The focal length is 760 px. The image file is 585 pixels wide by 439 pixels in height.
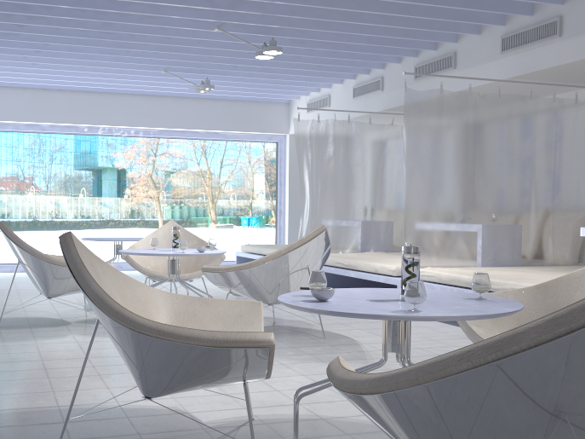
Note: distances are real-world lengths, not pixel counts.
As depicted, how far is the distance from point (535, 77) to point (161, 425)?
497 cm

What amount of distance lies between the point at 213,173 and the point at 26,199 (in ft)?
10.0

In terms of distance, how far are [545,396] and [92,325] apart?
177 inches

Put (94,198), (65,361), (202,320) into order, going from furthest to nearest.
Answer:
(94,198)
(65,361)
(202,320)

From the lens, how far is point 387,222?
8699 mm

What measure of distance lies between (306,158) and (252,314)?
5.38 m

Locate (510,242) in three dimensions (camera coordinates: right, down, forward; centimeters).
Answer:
(187, 20, 663)

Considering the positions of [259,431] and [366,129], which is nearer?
[259,431]

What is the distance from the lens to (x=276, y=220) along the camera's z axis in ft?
37.3

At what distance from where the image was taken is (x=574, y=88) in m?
7.16

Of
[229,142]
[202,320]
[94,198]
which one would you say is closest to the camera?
[202,320]

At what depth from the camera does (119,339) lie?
2332mm

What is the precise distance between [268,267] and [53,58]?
183 inches

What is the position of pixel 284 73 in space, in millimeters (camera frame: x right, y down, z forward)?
(-94, -1704, 8924)

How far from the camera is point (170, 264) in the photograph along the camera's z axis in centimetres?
570

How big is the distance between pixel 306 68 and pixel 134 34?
87.0 inches

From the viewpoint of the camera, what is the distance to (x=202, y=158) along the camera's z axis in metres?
12.6

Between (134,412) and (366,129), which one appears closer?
(134,412)

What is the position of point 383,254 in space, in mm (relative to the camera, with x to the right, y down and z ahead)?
(958, 371, 8044)

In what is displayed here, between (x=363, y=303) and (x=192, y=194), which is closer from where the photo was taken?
(x=363, y=303)

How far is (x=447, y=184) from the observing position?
21.0 feet

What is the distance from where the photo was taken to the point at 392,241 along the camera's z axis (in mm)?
8719

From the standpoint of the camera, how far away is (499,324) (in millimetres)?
3343
